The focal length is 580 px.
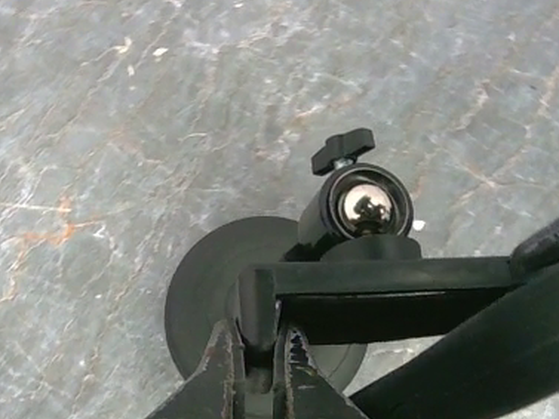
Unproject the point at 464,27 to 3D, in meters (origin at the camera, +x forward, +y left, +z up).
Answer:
(0.416, -0.128, 0.125)

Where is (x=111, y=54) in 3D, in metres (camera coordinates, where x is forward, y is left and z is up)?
(0.392, 0.111, 0.102)

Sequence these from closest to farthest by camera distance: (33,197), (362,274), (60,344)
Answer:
(362,274) → (60,344) → (33,197)

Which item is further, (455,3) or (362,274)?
(455,3)

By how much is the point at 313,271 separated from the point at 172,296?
20.4 cm

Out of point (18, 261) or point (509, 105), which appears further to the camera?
point (509, 105)

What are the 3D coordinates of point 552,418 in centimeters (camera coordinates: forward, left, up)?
(33.0, -15.9, -12.2)

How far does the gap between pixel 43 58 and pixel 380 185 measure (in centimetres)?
30.5

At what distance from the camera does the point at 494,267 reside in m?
0.14

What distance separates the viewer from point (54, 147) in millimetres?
367

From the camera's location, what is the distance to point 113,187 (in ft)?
1.18

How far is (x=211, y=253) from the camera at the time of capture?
1.066 ft

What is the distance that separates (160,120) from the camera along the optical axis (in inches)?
14.88

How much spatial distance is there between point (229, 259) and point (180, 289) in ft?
0.10

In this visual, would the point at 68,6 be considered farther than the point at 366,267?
Yes

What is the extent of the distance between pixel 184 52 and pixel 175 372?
0.21 meters

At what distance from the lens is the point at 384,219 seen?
0.16 meters

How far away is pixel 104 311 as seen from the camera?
1.097 ft

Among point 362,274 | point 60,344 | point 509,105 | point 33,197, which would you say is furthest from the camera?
point 509,105

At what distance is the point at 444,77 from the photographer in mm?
402

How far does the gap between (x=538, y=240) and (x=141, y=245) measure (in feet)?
0.91

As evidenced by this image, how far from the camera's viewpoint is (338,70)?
15.68 inches

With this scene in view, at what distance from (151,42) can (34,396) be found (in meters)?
0.24
